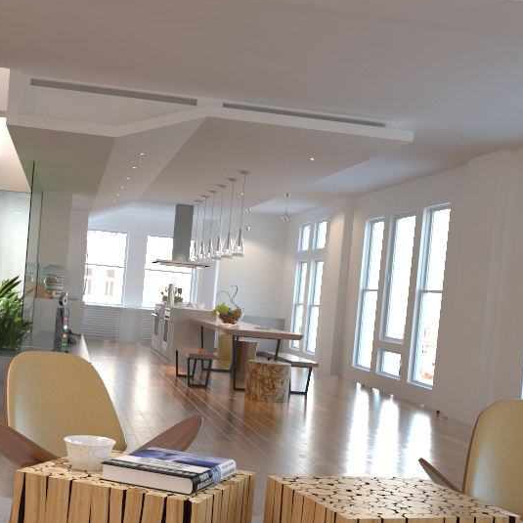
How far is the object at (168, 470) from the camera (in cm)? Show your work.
Edges: (106, 460), (224, 479)
Real size ≈ 34.4 cm
Size in the image = √((224 - 106)² + (479 - 460)²) = 120 px
Focal length ≈ 870 px
Distance from the camera = focal length · real size / size in the image = 870 · 34.4 / 120 = 249.4 cm
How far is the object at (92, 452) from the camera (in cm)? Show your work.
Edges: (65, 442), (115, 442)
Real size ≈ 14.8 cm
Size in the image = 115 - 65 = 50 px
Distance from the camera = focal length · real size / size in the image = 870 · 14.8 / 50 = 257.5 cm
